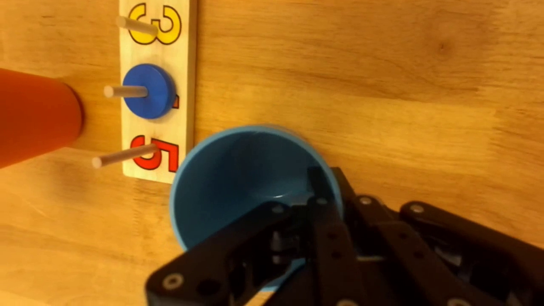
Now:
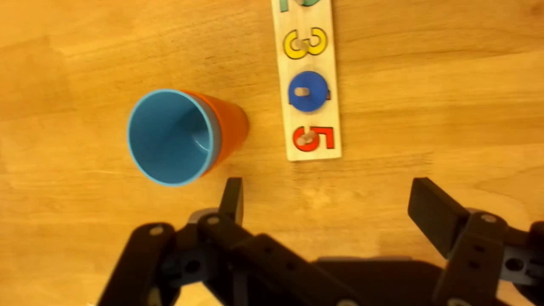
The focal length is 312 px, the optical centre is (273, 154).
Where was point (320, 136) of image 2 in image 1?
[162, 153]
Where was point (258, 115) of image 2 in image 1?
[100, 108]
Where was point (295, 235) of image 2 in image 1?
[130, 264]
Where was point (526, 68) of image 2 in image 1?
[419, 122]
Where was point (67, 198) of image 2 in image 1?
out of view
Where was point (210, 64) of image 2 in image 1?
[47, 27]
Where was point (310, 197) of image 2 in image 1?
[151, 225]
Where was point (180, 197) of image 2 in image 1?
[4, 189]
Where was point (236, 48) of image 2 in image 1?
[80, 13]
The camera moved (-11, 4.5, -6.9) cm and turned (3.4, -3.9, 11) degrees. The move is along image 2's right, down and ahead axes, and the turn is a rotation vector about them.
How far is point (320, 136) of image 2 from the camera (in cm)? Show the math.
Same point in image 1: (162, 153)
Lens distortion: small
Without the rotation = (162, 153) rotated by (-3.4, 3.9, -11) degrees = (188, 190)
Parallax in x = 188 - 320 = -132 px
Pixels from centre = 188 - 273 = -85 px
Depth = (focal length * move right - pixels from centre * move ahead) / parallax = (312 * (-11) - (-85) * (-6.9)) / (-132) = (-3432 - 586.5) / (-132) = -4018.5 / (-132) = 30.4 cm
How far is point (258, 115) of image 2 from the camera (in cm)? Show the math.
Same point in image 1: (100, 108)
Lens distortion: small
Without the rotation = (100, 108) rotated by (-3.4, 3.9, -11) degrees = (124, 158)
Parallax in x = 124 - 258 = -134 px
Pixels from centre = 124 - 273 = -149 px
Depth = (focal length * move right - pixels from centre * move ahead) / parallax = (312 * (-11) - (-149) * (-6.9)) / (-134) = (-3432 - 1028.1) / (-134) = -4460.1 / (-134) = 33.3 cm
